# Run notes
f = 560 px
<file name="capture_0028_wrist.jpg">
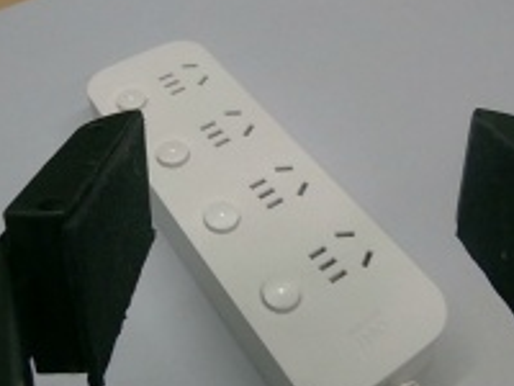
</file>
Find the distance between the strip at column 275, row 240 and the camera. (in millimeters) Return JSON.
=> {"answer_mm": 227}
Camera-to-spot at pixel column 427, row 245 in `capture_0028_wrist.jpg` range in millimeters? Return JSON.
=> {"answer_mm": 260}
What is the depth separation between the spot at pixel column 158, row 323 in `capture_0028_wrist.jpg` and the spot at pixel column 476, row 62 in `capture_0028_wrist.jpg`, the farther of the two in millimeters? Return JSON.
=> {"answer_mm": 98}
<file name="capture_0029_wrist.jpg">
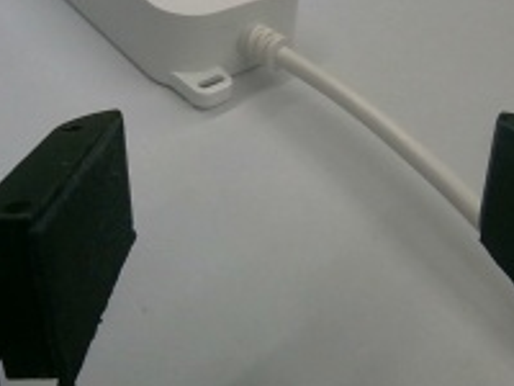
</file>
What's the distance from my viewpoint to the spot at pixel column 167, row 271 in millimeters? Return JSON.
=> {"answer_mm": 155}
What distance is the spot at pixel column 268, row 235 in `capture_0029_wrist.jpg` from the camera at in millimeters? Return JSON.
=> {"answer_mm": 167}
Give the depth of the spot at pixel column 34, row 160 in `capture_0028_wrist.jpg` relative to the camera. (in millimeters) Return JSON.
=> {"answer_mm": 297}
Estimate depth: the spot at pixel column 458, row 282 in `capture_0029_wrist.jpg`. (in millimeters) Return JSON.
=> {"answer_mm": 164}
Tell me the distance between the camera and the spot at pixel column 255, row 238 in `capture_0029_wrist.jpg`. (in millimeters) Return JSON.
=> {"answer_mm": 166}
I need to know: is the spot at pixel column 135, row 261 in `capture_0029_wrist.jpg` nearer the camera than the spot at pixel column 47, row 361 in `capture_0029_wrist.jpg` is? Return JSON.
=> {"answer": false}
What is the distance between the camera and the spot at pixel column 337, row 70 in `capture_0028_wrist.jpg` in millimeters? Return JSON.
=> {"answer_mm": 337}
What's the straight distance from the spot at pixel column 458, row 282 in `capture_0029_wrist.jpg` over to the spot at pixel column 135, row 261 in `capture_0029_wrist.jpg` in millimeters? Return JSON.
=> {"answer_mm": 94}
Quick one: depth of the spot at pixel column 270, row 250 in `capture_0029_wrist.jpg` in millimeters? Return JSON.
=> {"answer_mm": 164}
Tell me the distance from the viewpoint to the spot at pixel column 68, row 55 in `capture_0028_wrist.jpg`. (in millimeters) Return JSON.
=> {"answer_mm": 349}
